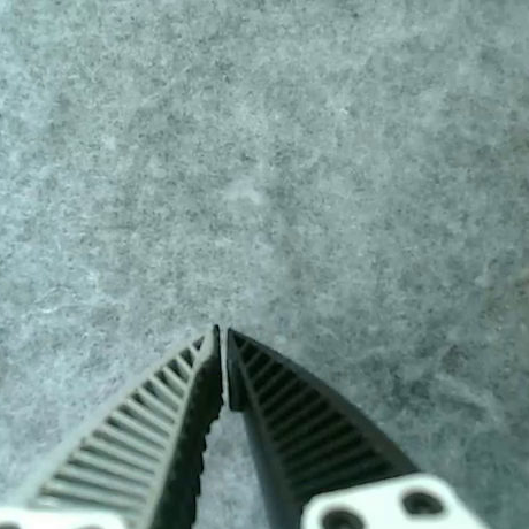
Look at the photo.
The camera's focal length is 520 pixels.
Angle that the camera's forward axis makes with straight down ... 14 degrees
